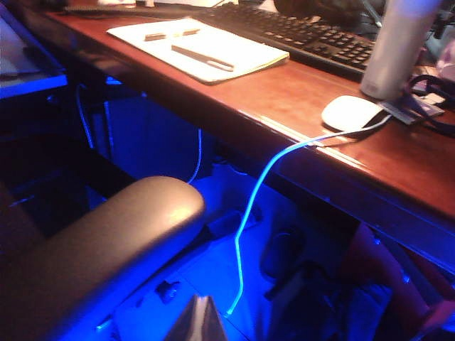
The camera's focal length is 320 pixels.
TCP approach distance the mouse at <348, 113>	370 mm
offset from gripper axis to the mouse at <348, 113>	right: 166 mm, down: 68 mm
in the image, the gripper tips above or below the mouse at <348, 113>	below
